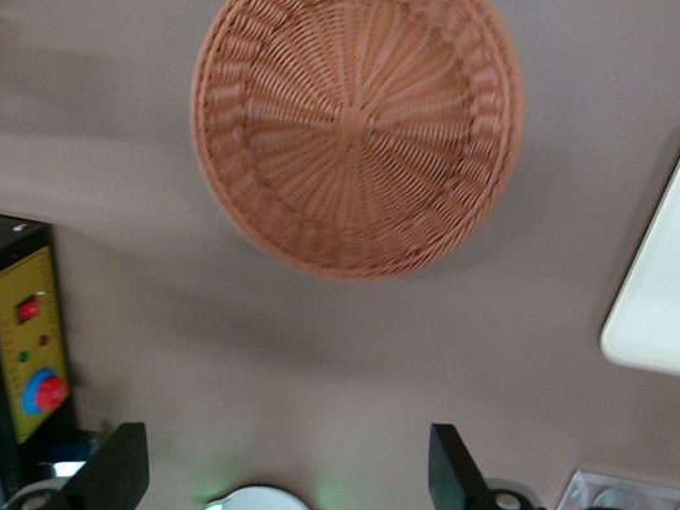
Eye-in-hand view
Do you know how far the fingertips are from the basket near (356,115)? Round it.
My estimate: 36 centimeters.
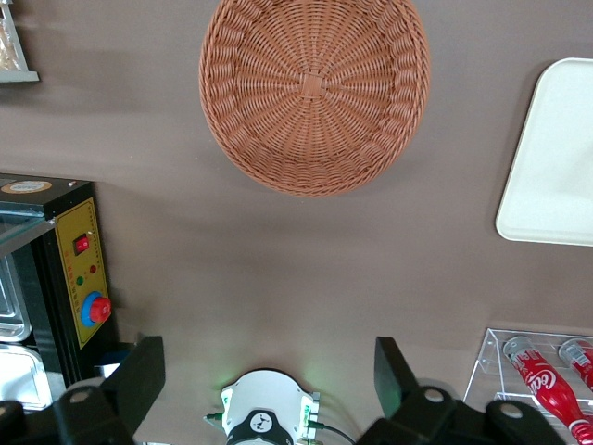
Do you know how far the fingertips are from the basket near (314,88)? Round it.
My estimate: 41 centimeters.
